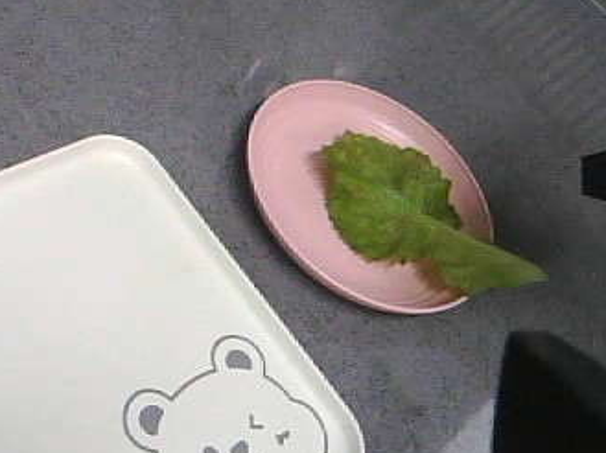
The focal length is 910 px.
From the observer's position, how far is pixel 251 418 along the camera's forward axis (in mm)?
527

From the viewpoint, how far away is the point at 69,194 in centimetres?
55.0

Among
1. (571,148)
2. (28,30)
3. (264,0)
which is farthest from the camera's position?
(571,148)

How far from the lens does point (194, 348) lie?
0.53m

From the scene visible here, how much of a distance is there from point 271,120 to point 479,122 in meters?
0.23

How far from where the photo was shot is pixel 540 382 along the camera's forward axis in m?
0.11

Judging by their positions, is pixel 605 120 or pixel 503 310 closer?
pixel 503 310

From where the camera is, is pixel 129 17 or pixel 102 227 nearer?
pixel 102 227

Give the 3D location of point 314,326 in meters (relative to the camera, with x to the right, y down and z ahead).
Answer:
(0.007, 0.064, 0.592)

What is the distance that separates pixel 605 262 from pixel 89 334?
450mm

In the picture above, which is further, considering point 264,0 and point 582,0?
point 582,0

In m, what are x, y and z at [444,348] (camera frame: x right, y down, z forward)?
(0.095, 0.082, 0.635)

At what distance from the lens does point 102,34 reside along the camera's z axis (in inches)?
25.69

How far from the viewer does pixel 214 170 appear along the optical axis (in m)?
0.62

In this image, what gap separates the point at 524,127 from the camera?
82.9cm

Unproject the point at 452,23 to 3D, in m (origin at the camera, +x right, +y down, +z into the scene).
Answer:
(0.141, -0.194, 0.873)

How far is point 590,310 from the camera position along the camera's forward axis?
730 millimetres

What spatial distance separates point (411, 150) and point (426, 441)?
0.727 ft

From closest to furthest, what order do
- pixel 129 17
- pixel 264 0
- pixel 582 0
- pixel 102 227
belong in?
pixel 102 227 → pixel 129 17 → pixel 264 0 → pixel 582 0

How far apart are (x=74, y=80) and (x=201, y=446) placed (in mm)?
268

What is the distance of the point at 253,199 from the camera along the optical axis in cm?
62.7

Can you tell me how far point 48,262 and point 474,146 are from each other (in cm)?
40.1

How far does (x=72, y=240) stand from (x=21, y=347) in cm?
7.8
